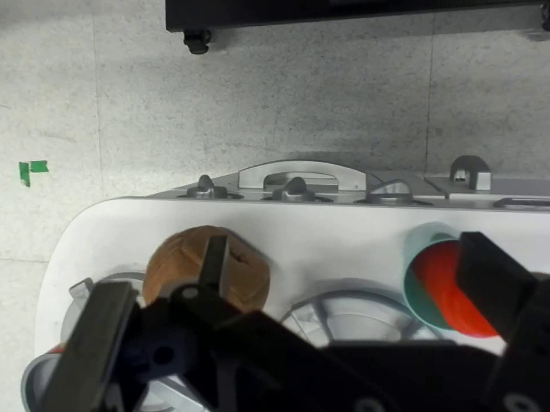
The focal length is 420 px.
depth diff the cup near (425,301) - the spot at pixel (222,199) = -11.1 centimeters
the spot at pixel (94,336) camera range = 9.5 centimeters
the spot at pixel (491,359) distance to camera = 9.0 centimeters
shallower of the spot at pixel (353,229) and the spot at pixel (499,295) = The spot at pixel (499,295)
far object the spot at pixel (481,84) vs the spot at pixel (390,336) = The spot at pixel (481,84)
